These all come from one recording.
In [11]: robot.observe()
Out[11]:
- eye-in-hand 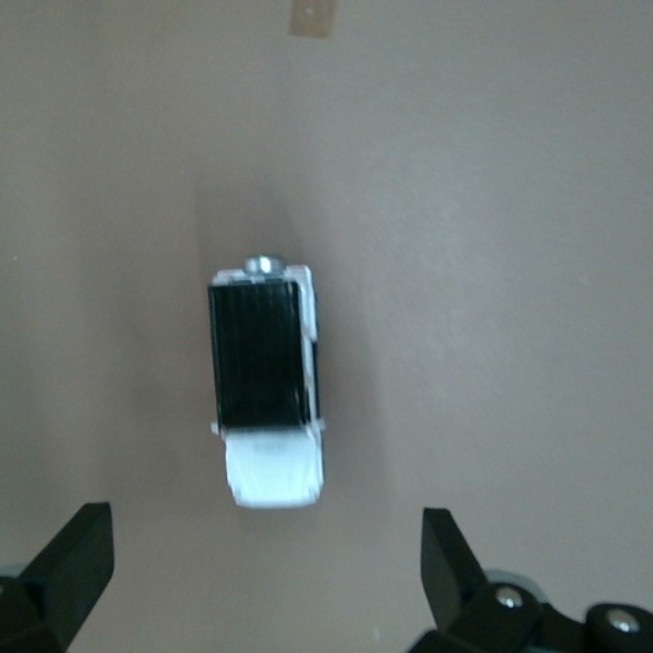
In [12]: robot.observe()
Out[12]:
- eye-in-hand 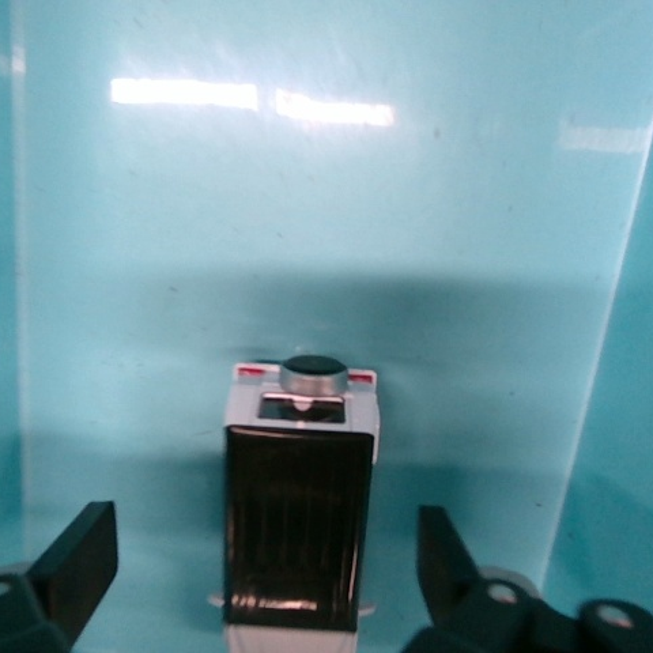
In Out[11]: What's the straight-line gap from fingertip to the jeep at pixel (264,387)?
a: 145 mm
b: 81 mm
b: 81 mm
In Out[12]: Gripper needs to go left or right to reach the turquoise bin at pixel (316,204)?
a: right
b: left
a: right
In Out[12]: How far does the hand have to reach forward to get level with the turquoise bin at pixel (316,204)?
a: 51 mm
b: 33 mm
b: 33 mm
